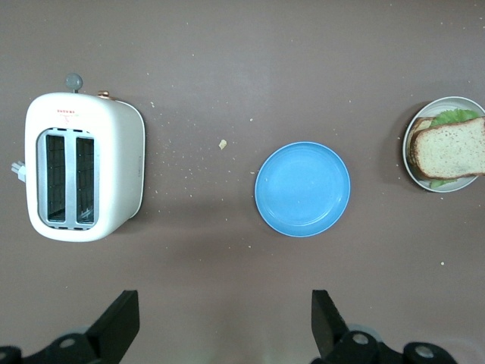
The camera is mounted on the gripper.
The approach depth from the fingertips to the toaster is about 28.6 centimetres.
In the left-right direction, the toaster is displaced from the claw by 24.0 centimetres to the left.
